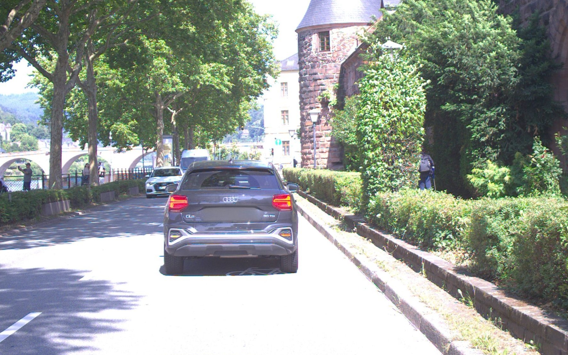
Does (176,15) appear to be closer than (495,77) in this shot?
No

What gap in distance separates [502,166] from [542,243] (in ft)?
65.4

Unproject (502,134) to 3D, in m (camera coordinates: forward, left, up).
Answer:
(29.29, -5.89, 1.15)

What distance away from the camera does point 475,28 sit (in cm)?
2941

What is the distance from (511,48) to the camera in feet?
93.2

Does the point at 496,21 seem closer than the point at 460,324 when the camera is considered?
No

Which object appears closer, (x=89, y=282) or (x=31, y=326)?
(x=31, y=326)

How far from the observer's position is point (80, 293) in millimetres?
12335

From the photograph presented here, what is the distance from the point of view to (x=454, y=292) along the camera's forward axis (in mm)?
10989

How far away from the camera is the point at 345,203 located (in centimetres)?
2870

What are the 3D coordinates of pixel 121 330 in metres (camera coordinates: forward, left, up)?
(9.66, 1.44, -1.35)

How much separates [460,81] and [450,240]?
18.1 meters

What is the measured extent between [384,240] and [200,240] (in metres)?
4.79

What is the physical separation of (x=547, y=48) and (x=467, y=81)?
2.27 metres

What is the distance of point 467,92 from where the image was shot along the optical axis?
97.9 ft

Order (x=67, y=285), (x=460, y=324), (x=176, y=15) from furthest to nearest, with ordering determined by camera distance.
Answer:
(x=176, y=15), (x=67, y=285), (x=460, y=324)

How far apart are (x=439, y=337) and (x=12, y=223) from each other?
19945mm

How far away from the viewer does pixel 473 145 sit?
3074cm

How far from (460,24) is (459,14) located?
93 centimetres

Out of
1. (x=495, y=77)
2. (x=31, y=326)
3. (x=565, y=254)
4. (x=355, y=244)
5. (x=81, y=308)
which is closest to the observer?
(x=565, y=254)

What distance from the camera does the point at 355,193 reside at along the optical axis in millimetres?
27291

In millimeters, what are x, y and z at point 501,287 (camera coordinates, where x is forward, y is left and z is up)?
(9757, -1943, -979)

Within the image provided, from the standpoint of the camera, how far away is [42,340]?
9095mm
